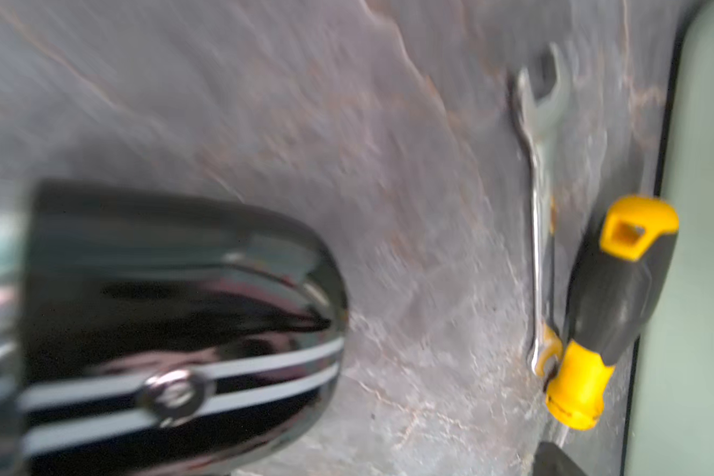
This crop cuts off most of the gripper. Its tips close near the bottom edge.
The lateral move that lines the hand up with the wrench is 5.5 centimeters to the right.
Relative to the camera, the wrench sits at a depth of 12.3 centimeters.
